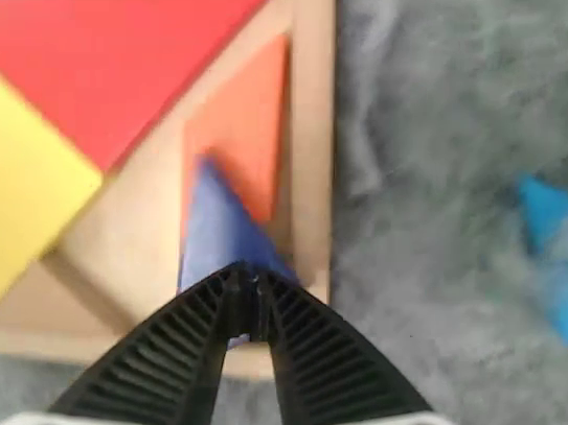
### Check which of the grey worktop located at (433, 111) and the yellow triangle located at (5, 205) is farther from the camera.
The yellow triangle.

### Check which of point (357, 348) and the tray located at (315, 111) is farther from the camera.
The tray located at (315, 111).

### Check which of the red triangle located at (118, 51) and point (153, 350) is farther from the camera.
The red triangle located at (118, 51).

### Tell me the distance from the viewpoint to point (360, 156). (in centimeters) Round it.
12 centimeters.

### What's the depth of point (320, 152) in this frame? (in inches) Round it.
5 inches.

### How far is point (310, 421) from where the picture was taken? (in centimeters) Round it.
8 centimeters.

